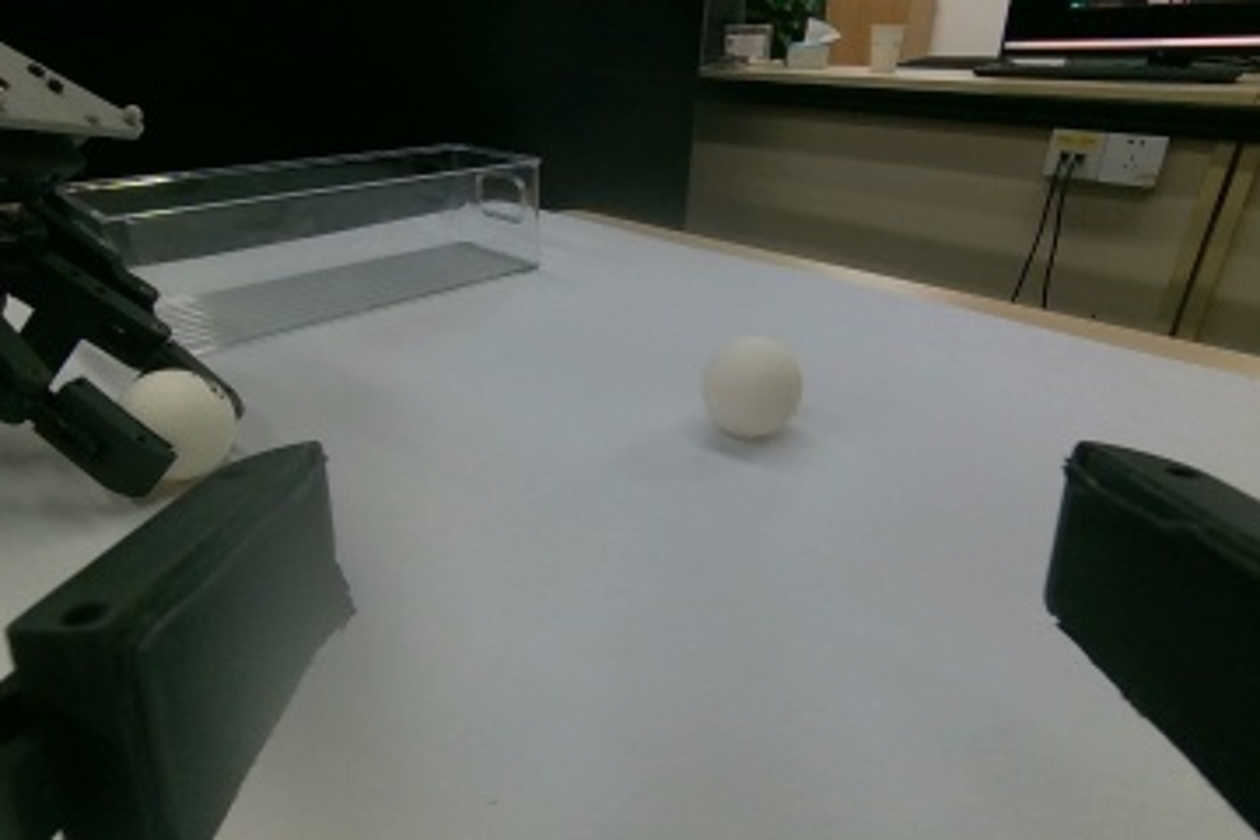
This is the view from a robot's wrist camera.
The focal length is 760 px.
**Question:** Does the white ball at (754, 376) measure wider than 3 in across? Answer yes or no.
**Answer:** No.

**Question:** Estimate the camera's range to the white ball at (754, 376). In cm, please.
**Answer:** About 28.8 cm.

